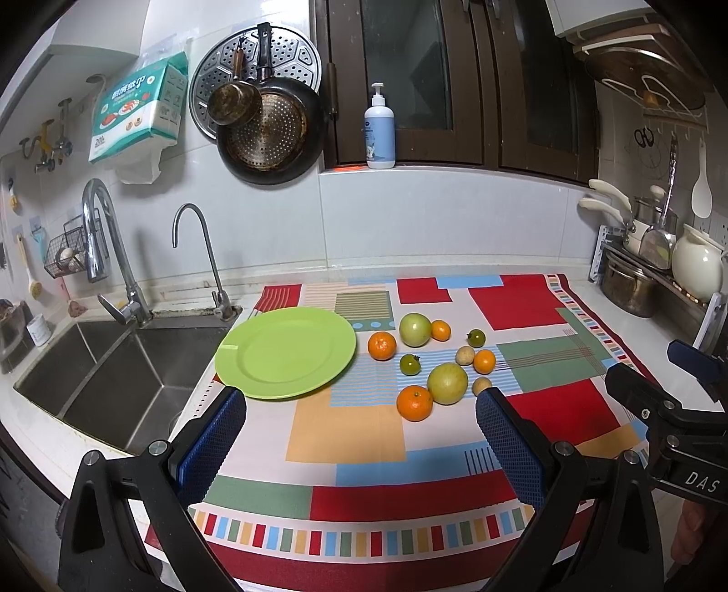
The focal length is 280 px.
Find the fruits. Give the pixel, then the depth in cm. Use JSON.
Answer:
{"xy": [409, 365], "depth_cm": 36.2}

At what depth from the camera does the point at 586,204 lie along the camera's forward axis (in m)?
0.488

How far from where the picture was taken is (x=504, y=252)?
595mm

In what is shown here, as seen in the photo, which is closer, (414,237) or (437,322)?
(437,322)

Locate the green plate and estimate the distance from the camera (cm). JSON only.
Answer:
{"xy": [285, 352], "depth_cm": 42.5}

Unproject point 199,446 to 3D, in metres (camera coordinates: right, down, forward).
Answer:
(-0.050, 0.042, 0.068)

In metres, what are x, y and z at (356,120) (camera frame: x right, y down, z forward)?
(-0.009, -0.413, 0.511)

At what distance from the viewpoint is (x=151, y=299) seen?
630mm

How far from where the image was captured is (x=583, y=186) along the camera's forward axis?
53.8cm

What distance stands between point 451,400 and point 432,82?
645 millimetres

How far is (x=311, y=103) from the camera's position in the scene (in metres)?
0.407

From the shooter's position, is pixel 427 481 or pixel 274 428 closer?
pixel 427 481

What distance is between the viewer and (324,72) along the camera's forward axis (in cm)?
40.6

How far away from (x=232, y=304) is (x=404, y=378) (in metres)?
0.430

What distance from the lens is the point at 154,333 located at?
0.549m

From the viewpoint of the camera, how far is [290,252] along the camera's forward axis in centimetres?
59.8

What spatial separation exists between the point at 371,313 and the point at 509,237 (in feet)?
1.243

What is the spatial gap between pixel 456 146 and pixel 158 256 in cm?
78.9

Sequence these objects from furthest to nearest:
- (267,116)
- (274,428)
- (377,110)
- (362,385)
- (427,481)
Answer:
1. (377,110)
2. (267,116)
3. (362,385)
4. (274,428)
5. (427,481)
